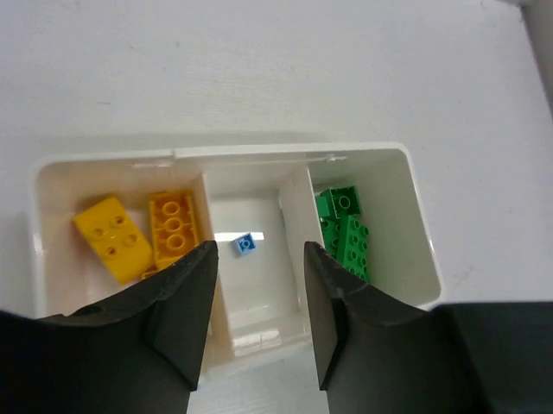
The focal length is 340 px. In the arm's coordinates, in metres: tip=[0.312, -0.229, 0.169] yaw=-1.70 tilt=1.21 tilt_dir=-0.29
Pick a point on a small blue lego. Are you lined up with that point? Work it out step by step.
Small blue lego: at (244, 243)
Spot straight below the gripper: (202, 279)
Offset right in the picture ~ 0.034 m
Offset up in the picture ~ 0.032 m
Picture right, in the arm's axes = (cos(yaw), sin(yaw)) = (cos(-1.70), sin(-1.70)) = (-0.129, -0.992)
Picture up, in the arm's axes = (-sin(yaw), cos(yaw)) = (0.992, -0.129)
Move = offset right * picture right + offset up * picture up = 0.034 * (-0.129, -0.992) + 0.032 * (0.992, -0.129) = (0.027, -0.038) m
Goal = tip + move = (0.312, -0.229) + (0.027, -0.038) = (0.339, -0.267) m
Length of the move = sqrt(0.027**2 + (-0.038)**2) = 0.047 m
Lined up (within 0.02 m)? 0.047 >= 0.02, so no
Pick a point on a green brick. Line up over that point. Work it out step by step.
Green brick: at (352, 236)
Spot straight below the gripper: (202, 279)
Offset right in the picture ~ 0.128 m
Offset up in the picture ~ 0.039 m
Picture right, in the arm's axes = (cos(yaw), sin(yaw)) = (cos(-1.70), sin(-1.70)) = (-0.129, -0.992)
Picture up, in the arm's axes = (-sin(yaw), cos(yaw)) = (0.992, -0.129)
Move = offset right * picture right + offset up * picture up = 0.128 * (-0.129, -0.992) + 0.039 * (0.992, -0.129) = (0.022, -0.132) m
Goal = tip + move = (0.312, -0.229) + (0.022, -0.132) = (0.334, -0.361) m
Length of the move = sqrt(0.022**2 + (-0.132)**2) = 0.134 m
Lined up to begin with (within 0.02 m)? 0.134 >= 0.02, so no
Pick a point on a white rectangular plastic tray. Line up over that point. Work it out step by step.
White rectangular plastic tray: at (256, 190)
Spot straight below the gripper: (202, 279)
Offset right in the picture ~ 0.043 m
Offset up in the picture ~ 0.083 m
Picture right, in the arm's axes = (cos(yaw), sin(yaw)) = (cos(-1.70), sin(-1.70)) = (-0.129, -0.992)
Picture up, in the arm's axes = (-sin(yaw), cos(yaw)) = (0.992, -0.129)
Move = offset right * picture right + offset up * picture up = 0.043 * (-0.129, -0.992) + 0.083 * (0.992, -0.129) = (0.077, -0.053) m
Goal = tip + move = (0.312, -0.229) + (0.077, -0.053) = (0.389, -0.282) m
Length of the move = sqrt(0.077**2 + (-0.053)**2) = 0.093 m
Lined up to begin with (within 0.02 m)? 0.093 >= 0.02, so no
